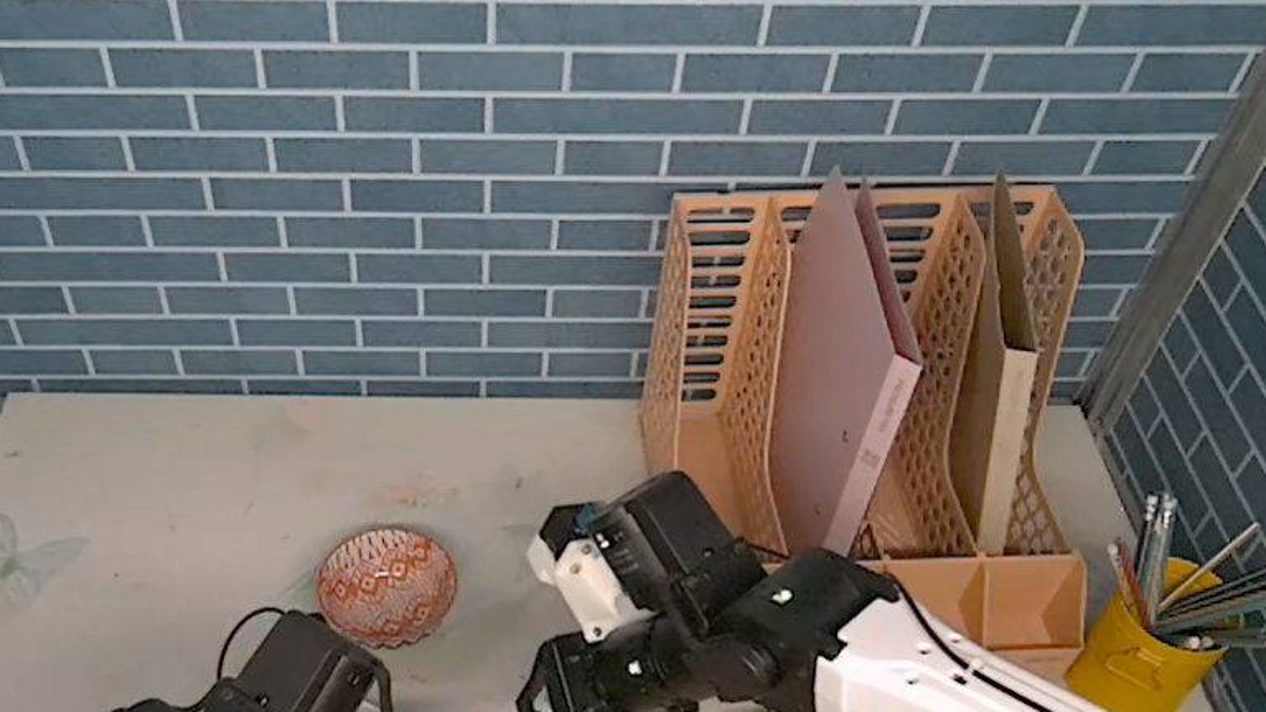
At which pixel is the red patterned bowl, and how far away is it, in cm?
(386, 587), 107.8 cm
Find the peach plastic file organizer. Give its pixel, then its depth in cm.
(706, 406), 120.0 cm
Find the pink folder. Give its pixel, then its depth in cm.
(838, 437), 94.3 cm
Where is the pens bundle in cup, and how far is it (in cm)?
(1228, 595), 95.0 cm
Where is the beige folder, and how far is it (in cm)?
(996, 409), 89.7 cm
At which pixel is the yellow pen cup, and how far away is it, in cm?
(1131, 669), 95.1 cm
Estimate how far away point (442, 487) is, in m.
1.170
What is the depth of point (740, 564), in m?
0.660
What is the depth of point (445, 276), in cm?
115.0
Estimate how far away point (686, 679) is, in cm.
68.1
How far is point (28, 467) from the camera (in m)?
1.193
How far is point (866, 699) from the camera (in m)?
0.566
